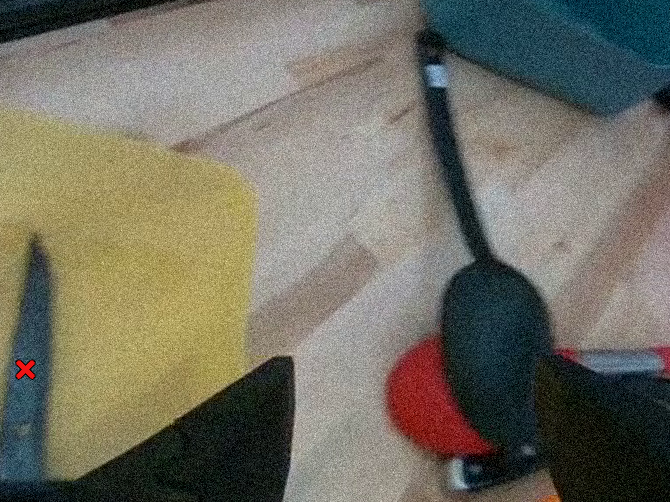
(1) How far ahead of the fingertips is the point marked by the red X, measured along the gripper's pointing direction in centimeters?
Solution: 10.7 centimetres
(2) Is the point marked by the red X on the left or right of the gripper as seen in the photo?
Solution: Left
